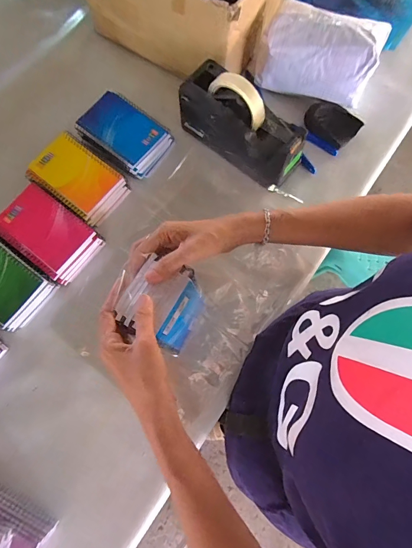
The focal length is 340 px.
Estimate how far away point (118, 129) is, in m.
0.55
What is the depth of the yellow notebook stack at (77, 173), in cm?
54.6
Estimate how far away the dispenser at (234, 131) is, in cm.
53.0
